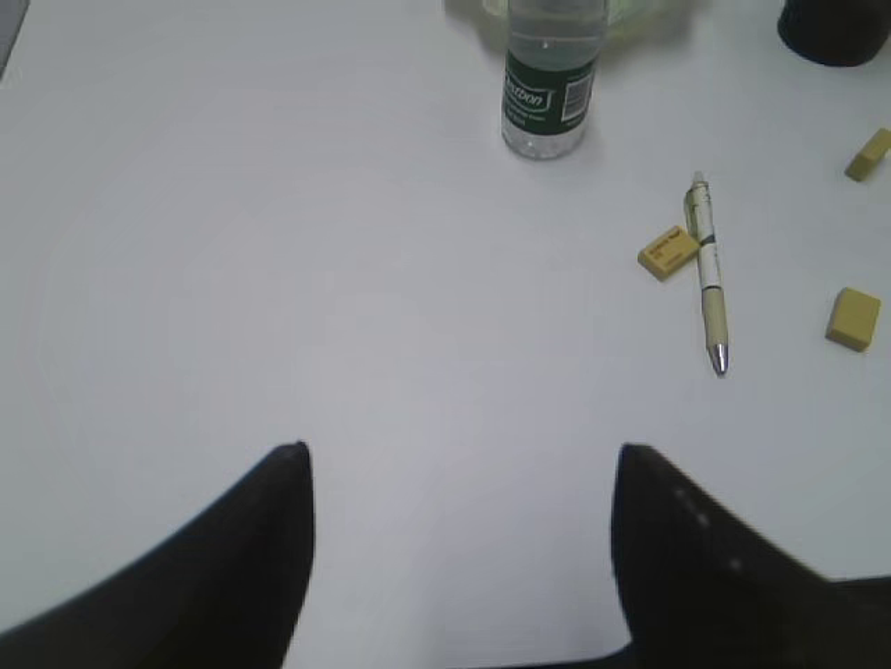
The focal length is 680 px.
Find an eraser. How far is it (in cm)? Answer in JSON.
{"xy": [675, 247], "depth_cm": 42.1}
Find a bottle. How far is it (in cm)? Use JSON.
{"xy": [558, 35], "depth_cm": 39.2}
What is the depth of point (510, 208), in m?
0.455
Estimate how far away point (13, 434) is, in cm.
38.2
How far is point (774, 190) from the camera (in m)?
0.456
